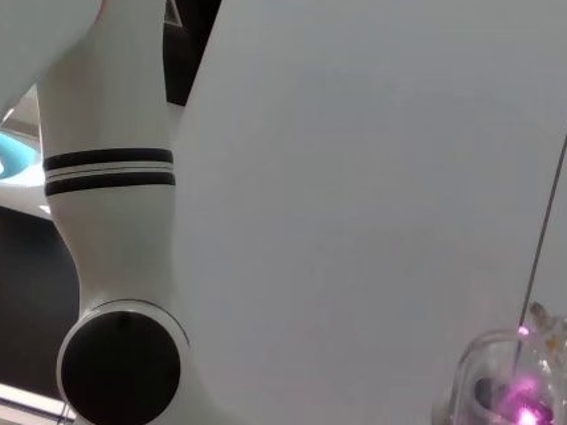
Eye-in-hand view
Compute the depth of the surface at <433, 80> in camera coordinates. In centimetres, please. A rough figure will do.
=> It's about 79 centimetres away.
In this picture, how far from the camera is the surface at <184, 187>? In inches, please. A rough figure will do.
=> It's about 30 inches away.
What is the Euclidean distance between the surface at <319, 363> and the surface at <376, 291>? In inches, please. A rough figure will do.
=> 3 inches or so.
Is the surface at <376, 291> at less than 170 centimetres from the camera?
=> yes
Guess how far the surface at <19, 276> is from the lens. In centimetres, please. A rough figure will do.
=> It's 392 centimetres away.
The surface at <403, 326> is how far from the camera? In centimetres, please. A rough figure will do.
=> The surface at <403, 326> sits about 74 centimetres away.
